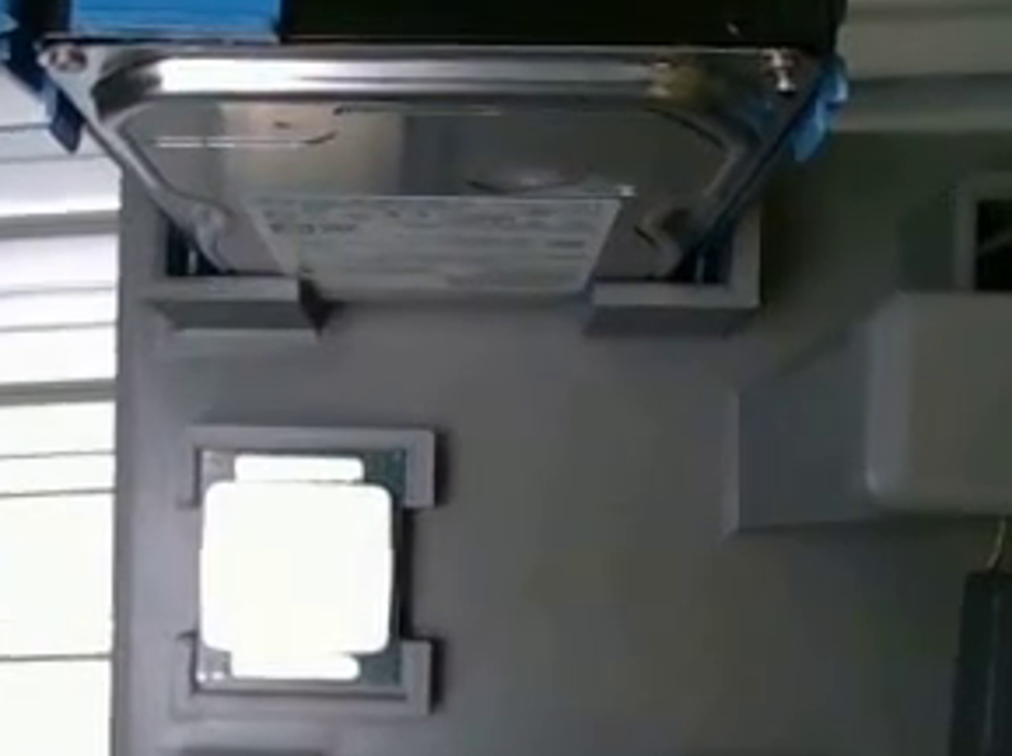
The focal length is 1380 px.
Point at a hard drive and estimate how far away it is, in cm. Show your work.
Location: (407, 96)
Opposite edges: (16, 74), (831, 111)
Span in the image = sqrt((831 - 16)^2 + (111 - 74)^2) = 816 px
Physical span: about 11.1 cm
Depth = focal length * physical span / span in the image = 1380 * 11.1 / 816 = 18.8 cm
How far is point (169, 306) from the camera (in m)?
0.29
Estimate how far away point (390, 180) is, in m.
0.21
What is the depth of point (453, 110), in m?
0.18
